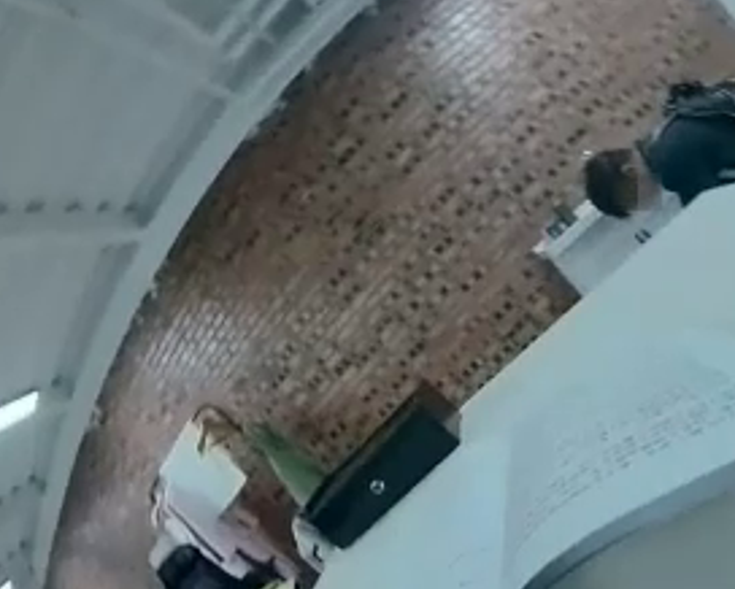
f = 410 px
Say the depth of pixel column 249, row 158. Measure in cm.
I'd estimate 253.5 centimeters.
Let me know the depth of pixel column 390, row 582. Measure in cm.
The camera is 30.2 centimeters from pixel column 390, row 582.
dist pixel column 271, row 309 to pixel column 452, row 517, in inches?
Looks like 93.0 inches.
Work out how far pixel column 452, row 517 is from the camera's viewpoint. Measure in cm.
Around 31.0 centimeters.
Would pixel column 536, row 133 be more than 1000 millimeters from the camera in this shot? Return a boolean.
True
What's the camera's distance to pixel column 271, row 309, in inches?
101.7 inches from the camera.
